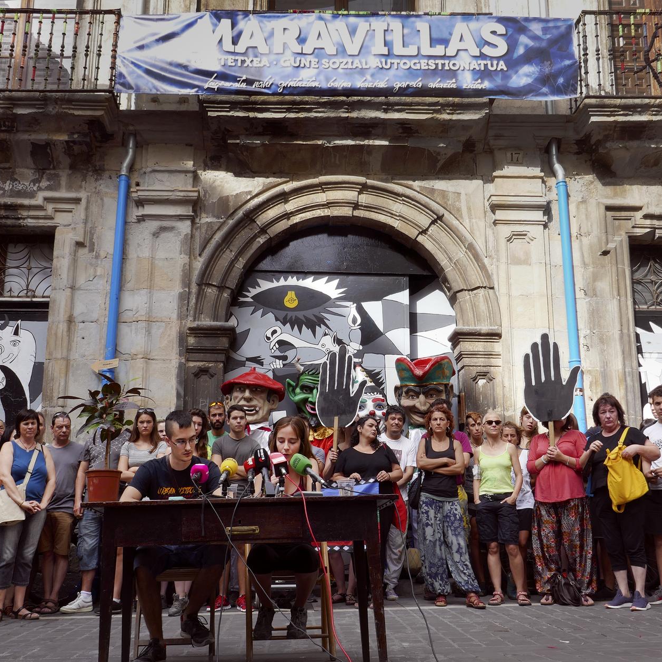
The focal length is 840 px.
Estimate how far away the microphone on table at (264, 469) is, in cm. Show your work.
Edges: (261, 448), (264, 487)
Physical size ~ 22.1 cm
Apparent size = sqrt((264 - 261)**2 + (487 - 448)**2) = 39 px
Distance from the camera = focal length * physical size / apparent size = 840 * 22.1 / 39 = 476.0 cm
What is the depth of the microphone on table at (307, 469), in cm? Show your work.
Edges: (294, 453), (332, 487)
Physical size ~ 28.9 cm
Apparent size = sqrt((332 - 294)**2 + (487 - 453)**2) = 51 px
Distance from the camera = focal length * physical size / apparent size = 840 * 28.9 / 51 = 476.0 cm
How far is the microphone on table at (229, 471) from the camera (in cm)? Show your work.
Edges: (237, 461), (222, 489)
Physical size ~ 16.7 cm
Apparent size = sqrt((237 - 222)**2 + (489 - 461)**2) = 32 px
Distance from the camera = focal length * physical size / apparent size = 840 * 16.7 / 32 = 438.4 cm
